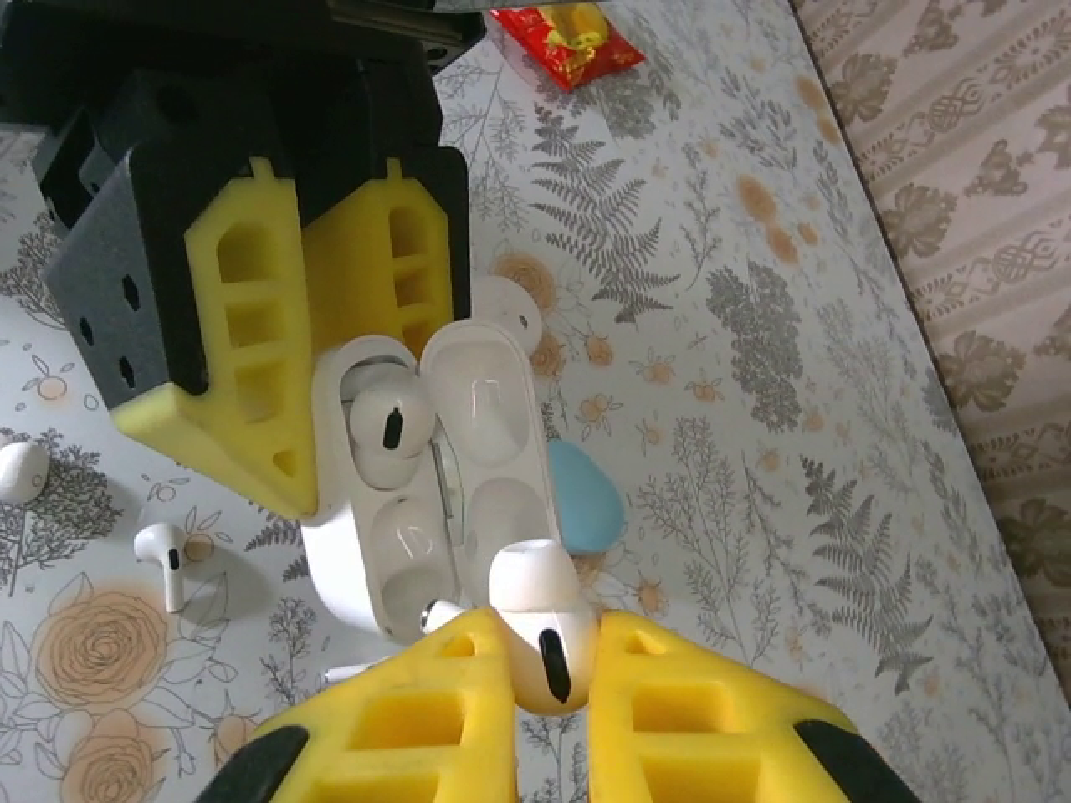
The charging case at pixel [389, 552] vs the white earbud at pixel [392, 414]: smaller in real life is the white earbud.
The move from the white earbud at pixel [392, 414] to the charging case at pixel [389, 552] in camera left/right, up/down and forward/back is 0.1 inches left, 1.0 inches down and 0.2 inches forward.
